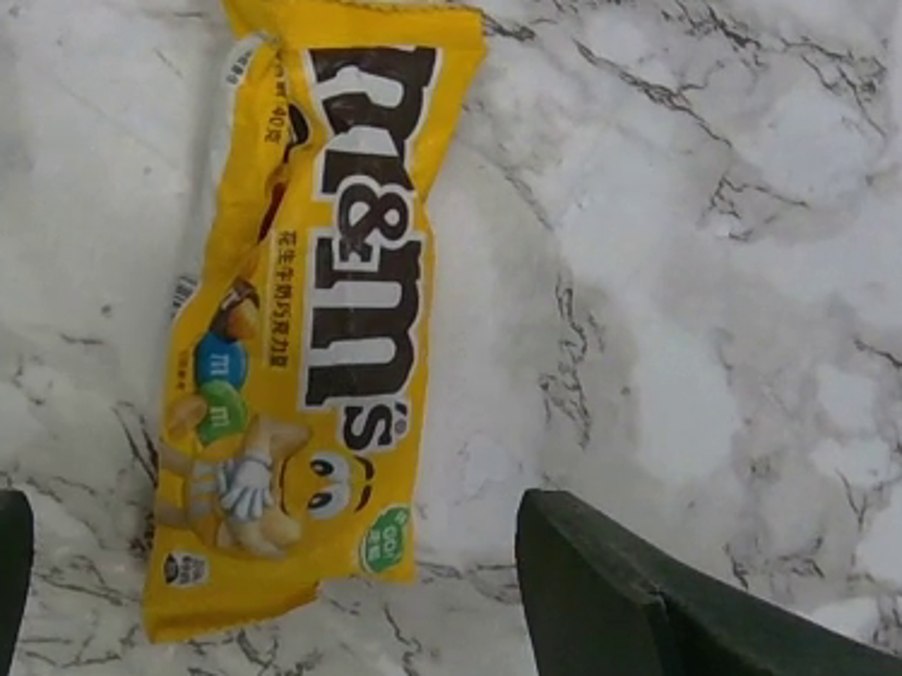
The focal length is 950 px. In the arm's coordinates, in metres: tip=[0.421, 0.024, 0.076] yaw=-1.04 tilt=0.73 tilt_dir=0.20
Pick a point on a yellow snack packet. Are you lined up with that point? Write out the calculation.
Yellow snack packet: pixel (294, 390)
Going straight down, the gripper lands at: (227, 451)
Offset right in the image ≈ 0.012 m
Offset up in the image ≈ 0.011 m
Image right, in the arm's axes = (cos(yaw), sin(yaw)) = (cos(-1.04), sin(-1.04)) = (0.506, -0.862)
Image up, in the arm's axes = (-sin(yaw), cos(yaw)) = (0.862, 0.506)
Move = offset right × image right + offset up × image up = 0.012 × (0.506, -0.862) + 0.011 × (0.862, 0.506) = (0.016, -0.005) m
New position = tip + move = (0.421, 0.024) + (0.016, -0.005) = (0.437, 0.019) m
Length of the move = √(0.016² + (-0.005)²) = 0.017 m
Lined up (within 0.02 m)? 0.017 < 0.02, so yes
